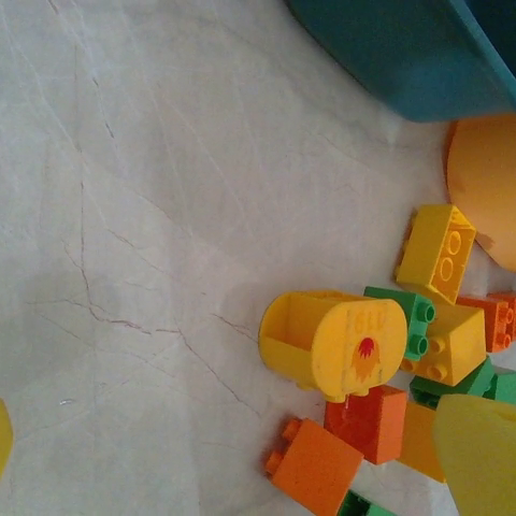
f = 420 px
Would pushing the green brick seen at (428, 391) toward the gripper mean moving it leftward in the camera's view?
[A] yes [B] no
[A] yes
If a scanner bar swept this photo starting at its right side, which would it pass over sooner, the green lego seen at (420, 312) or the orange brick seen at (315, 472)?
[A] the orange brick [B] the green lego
[B] the green lego
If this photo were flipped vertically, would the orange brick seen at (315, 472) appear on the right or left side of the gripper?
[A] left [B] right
[B] right
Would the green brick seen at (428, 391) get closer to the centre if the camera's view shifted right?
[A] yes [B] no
[A] yes
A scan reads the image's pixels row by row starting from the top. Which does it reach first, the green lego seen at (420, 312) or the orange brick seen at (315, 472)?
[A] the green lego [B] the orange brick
[A] the green lego
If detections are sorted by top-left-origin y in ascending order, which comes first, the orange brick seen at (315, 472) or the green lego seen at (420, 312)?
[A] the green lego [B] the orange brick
[A] the green lego
